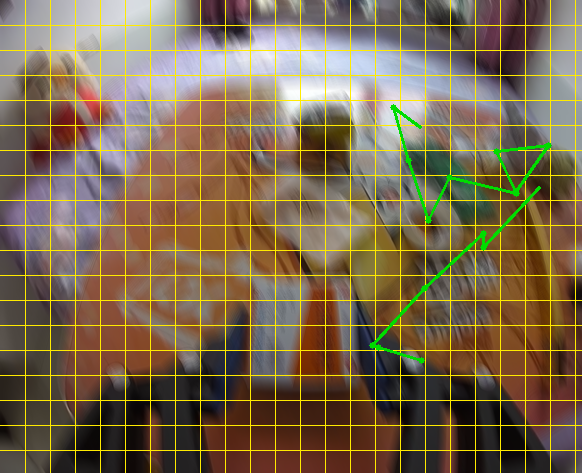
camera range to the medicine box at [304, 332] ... 104 millimeters.
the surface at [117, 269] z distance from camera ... 147 millimeters.
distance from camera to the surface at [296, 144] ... 204 millimeters.
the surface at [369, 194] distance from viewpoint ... 169 millimeters.
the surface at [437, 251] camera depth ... 137 millimeters.
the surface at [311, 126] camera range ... 173 millimeters.
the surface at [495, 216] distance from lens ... 155 millimeters.
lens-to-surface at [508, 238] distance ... 143 millimeters.
